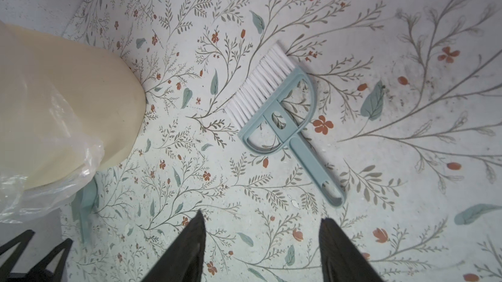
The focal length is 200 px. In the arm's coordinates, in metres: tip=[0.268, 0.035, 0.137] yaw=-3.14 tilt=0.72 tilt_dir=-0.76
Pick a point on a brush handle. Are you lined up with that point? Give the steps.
Brush handle: at (331, 190)
Spot straight below the gripper: (326, 171)
Error right in the picture ≈ 0.004 m
Error up in the picture ≈ -0.020 m
Picture right, in the arm's axes = (cos(yaw), sin(yaw)) = (cos(-3.14), sin(-3.14)) = (-1.000, -0.002)
Picture up, in the arm's axes = (-sin(yaw), cos(yaw)) = (0.002, -1.000)
Move = error right × picture right + error up × picture up = 0.004 × (-1.000, -0.002) + (-0.020) × (0.002, -1.000) = (-0.004, 0.020) m
Target = tip + move = (0.268, 0.035) + (-0.004, 0.020) = (0.264, 0.055) m
Length of the move = √((-0.004)² + 0.020²) = 0.02040 m
Lined up (within 0.02 m)? 0.02040 ≥ 0.02, so no
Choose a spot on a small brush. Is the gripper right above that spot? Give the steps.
Small brush: at (275, 76)
Spot straight below the gripper: (326, 171)
Error right in the picture ≈ -0.055 m
Error up in the picture ≈ 0.091 m
Picture right, in the arm's axes = (cos(yaw), sin(yaw)) = (cos(-3.14), sin(-3.14)) = (-1.000, -0.002)
Picture up, in the arm's axes = (-sin(yaw), cos(yaw)) = (0.002, -1.000)
Move = error right × picture right + error up × picture up = -0.055 × (-1.000, -0.002) + 0.091 × (0.002, -1.000) = (0.055, -0.091) m
Target = tip + move = (0.268, 0.035) + (0.055, -0.091) = (0.323, -0.056) m
Length of the move = √(0.055² + (-0.091)²) = 0.106 m
Lined up (within 0.02 m)? 0.106 ≥ 0.02, so no
